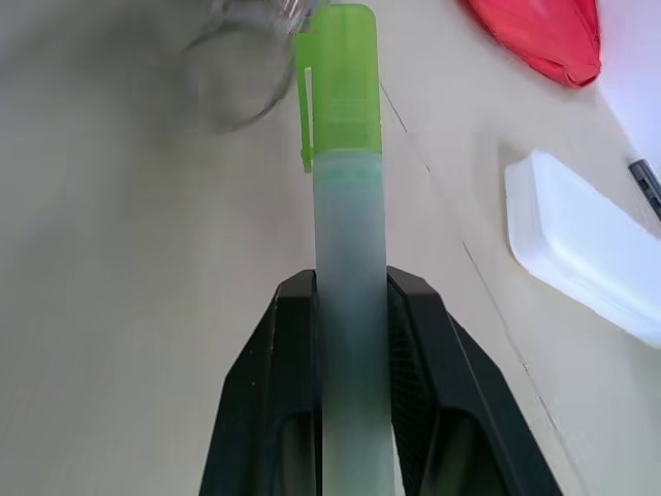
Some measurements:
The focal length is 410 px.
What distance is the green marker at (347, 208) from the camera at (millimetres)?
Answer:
86 millimetres
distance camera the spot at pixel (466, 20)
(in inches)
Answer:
14.7 inches
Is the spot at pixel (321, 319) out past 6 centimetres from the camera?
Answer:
Yes
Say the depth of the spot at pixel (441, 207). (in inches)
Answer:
9.4 inches
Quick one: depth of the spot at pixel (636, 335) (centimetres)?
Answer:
30.7 centimetres
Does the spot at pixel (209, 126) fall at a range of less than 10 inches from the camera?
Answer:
Yes
